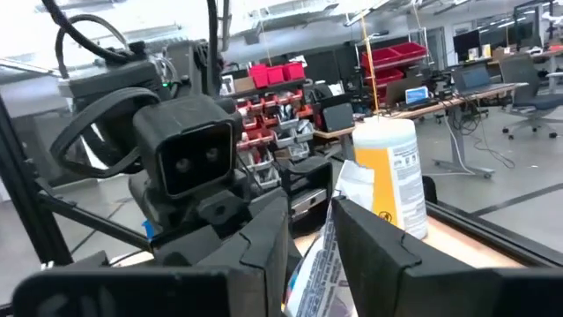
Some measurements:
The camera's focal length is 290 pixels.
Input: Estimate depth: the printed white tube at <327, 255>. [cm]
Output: about 9.9 cm
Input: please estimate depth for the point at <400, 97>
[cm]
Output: about 278.6 cm
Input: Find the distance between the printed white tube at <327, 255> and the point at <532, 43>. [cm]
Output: about 636.9 cm
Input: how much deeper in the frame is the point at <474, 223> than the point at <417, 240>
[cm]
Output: about 42.0 cm
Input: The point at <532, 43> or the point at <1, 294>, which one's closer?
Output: the point at <1, 294>
